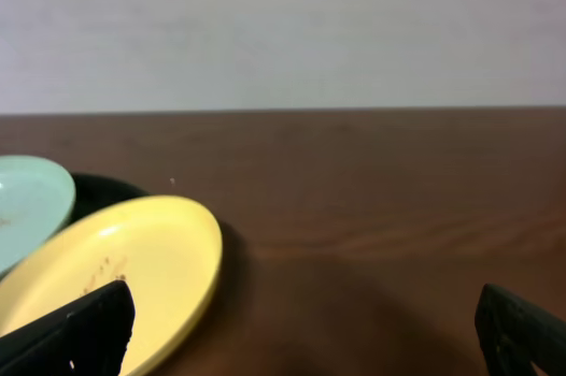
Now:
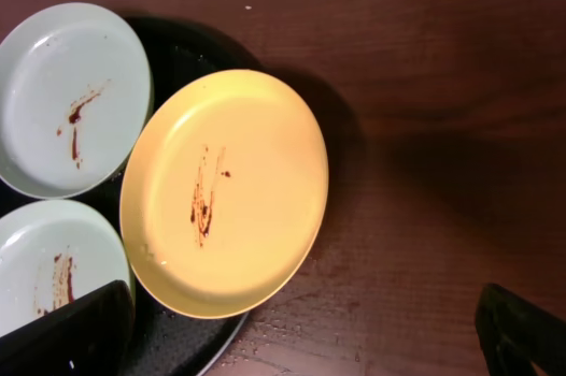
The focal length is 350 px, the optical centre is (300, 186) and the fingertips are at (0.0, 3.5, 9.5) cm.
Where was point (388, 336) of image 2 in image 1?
out of view
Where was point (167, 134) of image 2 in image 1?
[70, 248]
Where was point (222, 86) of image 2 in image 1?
[139, 211]
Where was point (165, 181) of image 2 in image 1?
[50, 289]
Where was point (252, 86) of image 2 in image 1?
[167, 210]
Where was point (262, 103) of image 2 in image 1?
[172, 224]
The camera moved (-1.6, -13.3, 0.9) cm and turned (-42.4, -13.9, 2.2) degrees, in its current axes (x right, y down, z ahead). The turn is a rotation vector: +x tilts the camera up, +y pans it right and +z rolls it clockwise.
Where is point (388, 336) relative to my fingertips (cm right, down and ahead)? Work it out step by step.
Same point in image 1: out of view, so can't triangulate
Estimated depth: about 24.4 cm
Right of the camera: about 6.2 cm
Down from the camera: about 10.6 cm
Offset = (right, down, depth) - fingertips = (6.2, 10.6, 24.4) - (0.0, 3.5, 9.5) = (6.2, 7.1, 14.9) cm
Between the fingers? no
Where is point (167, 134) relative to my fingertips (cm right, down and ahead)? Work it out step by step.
Same point in image 1: (70, 248)
Lens distortion: small
With the camera's turn undone = (70, 248) rotated by (42.4, 13.9, -2.2) degrees = (153, -19)
Disparity in y = -19 - 134 = -153 px
Pixels from centre = -19 - 186 = -205 px
Depth = (focal length * move down - pixels from centre * move ahead) / disparity = (350 * (-13.3) - (-205) * 0.9) / (-153) = (-4655 - (-184.5)) / (-153) = -4470.5 / (-153) = 29.2 cm
Right of the camera = (x - centre x) * depth / focal length = (167 - 300) * 29.2 / 350 = -11.1 cm
Down from the camera = (y - centre y) * depth / focal length = (134 - 186) * 29.2 / 350 = -4.3 cm
Offset = (right, down, depth) - fingertips = (-11.1, -4.3, 29.2) - (0.0, 3.5, 9.5) = (-11.1, -7.8, 19.7) cm
Between the fingers? no
